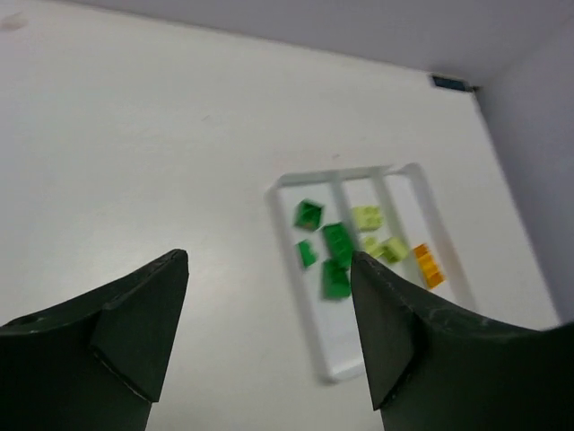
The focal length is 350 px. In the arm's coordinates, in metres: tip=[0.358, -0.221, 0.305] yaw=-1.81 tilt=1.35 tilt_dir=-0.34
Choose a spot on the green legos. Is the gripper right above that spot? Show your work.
Green legos: at (338, 243)
Going straight down, the gripper lands at: (170, 335)
Error right in the picture ≈ 0.204 m
Error up in the picture ≈ 0.129 m
Picture right, in the arm's axes = (cos(yaw), sin(yaw)) = (cos(-1.81), sin(-1.81)) = (-0.237, -0.972)
Picture up, in the arm's axes = (-sin(yaw), cos(yaw)) = (0.972, -0.237)
Move = error right × picture right + error up × picture up = 0.204 × (-0.237, -0.972) + 0.129 × (0.972, -0.237) = (0.077, -0.229) m
Goal = tip + move = (0.358, -0.221) + (0.077, -0.229) = (0.435, -0.450) m
Distance to move = √(0.077² + (-0.229)²) = 0.242 m
Lined up (within 0.02 m)? 0.242 ≥ 0.02, so no
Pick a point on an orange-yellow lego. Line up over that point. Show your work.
Orange-yellow lego: at (426, 265)
Going straight down, the gripper lands at: (170, 335)
Error right in the picture ≈ 0.351 m
Error up in the picture ≈ 0.114 m
Picture right, in the arm's axes = (cos(yaw), sin(yaw)) = (cos(-1.81), sin(-1.81)) = (-0.237, -0.972)
Picture up, in the arm's axes = (-sin(yaw), cos(yaw)) = (0.972, -0.237)
Move = error right × picture right + error up × picture up = 0.351 × (-0.237, -0.972) + 0.114 × (0.972, -0.237) = (0.028, -0.368) m
Goal = tip + move = (0.358, -0.221) + (0.028, -0.368) = (0.386, -0.589) m
Distance to move = √(0.028² + (-0.368)²) = 0.369 m
Lined up to begin with (within 0.02 m)? 0.369 ≥ 0.02, so no
